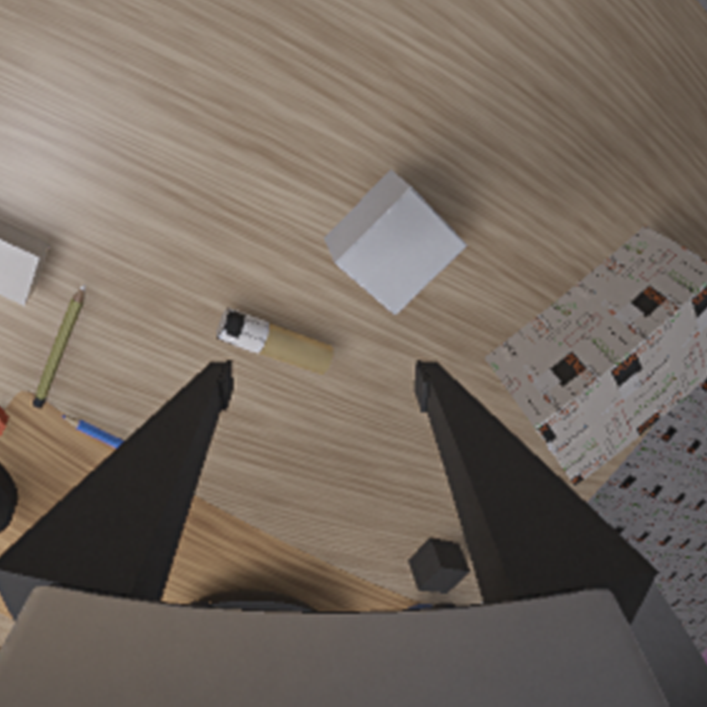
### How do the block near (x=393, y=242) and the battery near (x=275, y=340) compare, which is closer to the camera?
the block

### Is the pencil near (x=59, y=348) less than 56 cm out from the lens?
yes

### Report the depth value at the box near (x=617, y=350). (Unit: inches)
11 in

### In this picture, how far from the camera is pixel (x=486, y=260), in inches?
12 in

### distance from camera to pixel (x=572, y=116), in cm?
28 cm

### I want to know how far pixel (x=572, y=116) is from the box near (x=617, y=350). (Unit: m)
0.14 m

